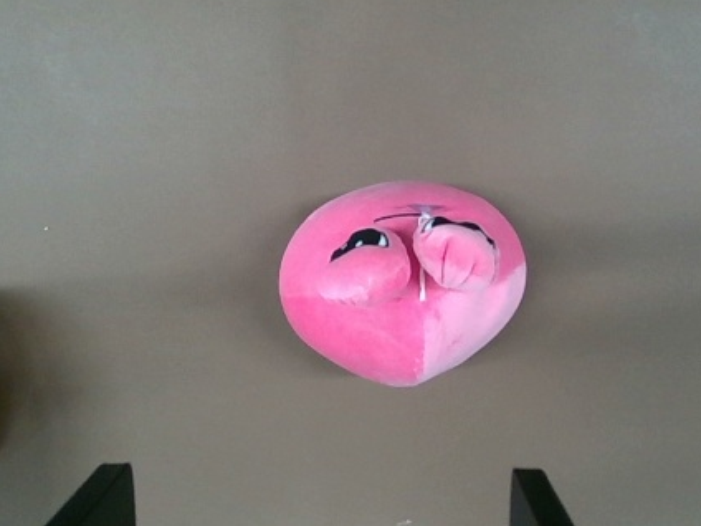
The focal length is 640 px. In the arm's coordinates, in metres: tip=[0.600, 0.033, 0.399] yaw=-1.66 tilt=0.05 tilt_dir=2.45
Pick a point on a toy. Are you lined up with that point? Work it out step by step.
Toy: pixel (402, 275)
Going straight down, the gripper lands at: (360, 292)
Offset right in the picture ≈ 0.025 m
Offset up in the picture ≈ 0.010 m
Picture right, in the arm's axes = (cos(yaw), sin(yaw)) = (cos(-1.66), sin(-1.66)) = (-0.089, -0.996)
Picture up, in the arm's axes = (-sin(yaw), cos(yaw)) = (0.996, -0.089)
Move = offset right * picture right + offset up * picture up = 0.025 * (-0.089, -0.996) + 0.010 * (0.996, -0.089) = (0.008, -0.026) m
Goal = tip + move = (0.600, 0.033) + (0.008, -0.026) = (0.608, 0.007) m
Length of the move = sqrt(0.008^2 + (-0.026)^2) = 0.027 m
Lined up (within 0.02 m)? 0.027 >= 0.02, so no
